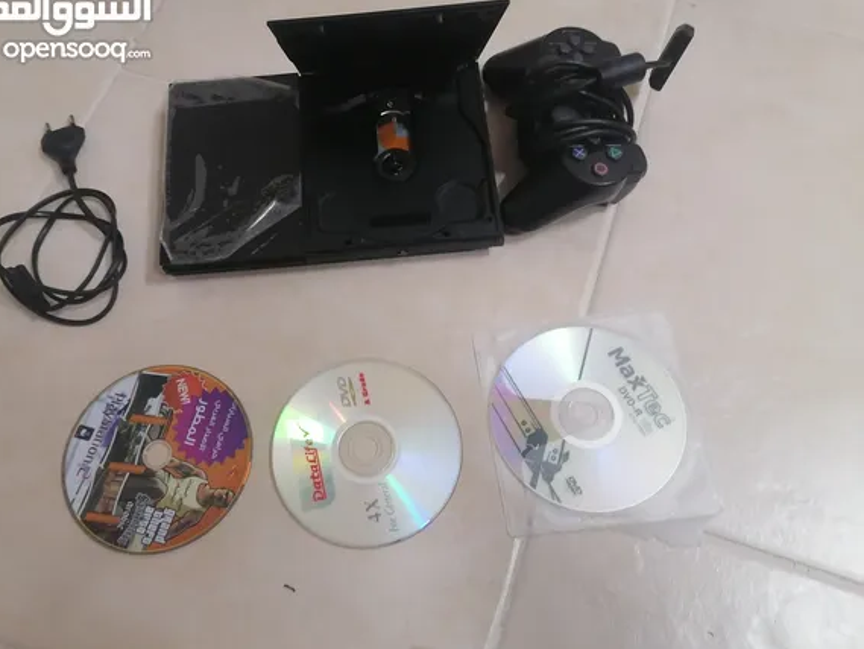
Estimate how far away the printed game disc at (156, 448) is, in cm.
47.7
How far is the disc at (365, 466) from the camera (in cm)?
47.2
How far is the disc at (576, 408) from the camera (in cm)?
47.3
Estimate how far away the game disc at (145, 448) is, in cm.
47.7
